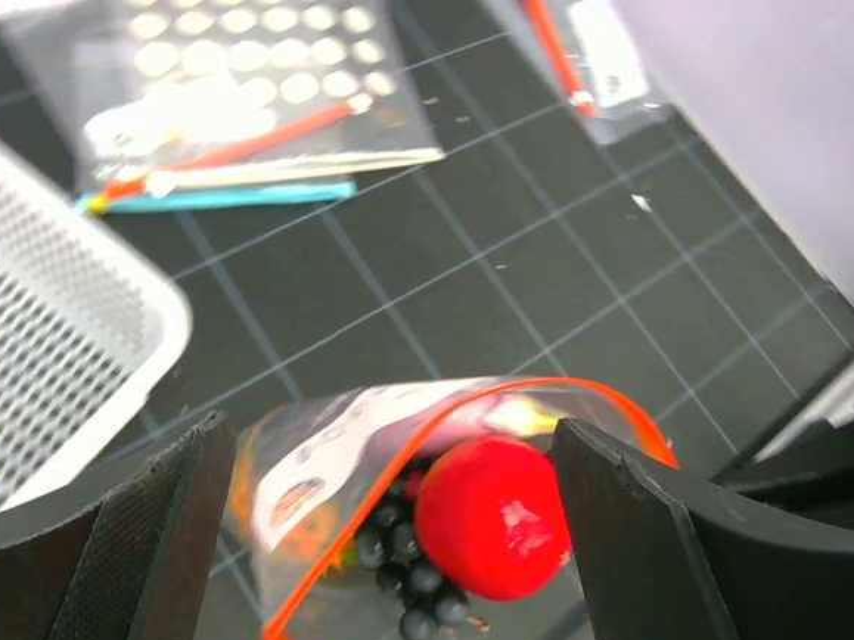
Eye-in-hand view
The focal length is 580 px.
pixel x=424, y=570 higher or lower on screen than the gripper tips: lower
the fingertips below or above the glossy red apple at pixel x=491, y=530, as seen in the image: above
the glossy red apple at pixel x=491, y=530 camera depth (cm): 25.4
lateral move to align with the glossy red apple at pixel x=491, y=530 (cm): right 4.1
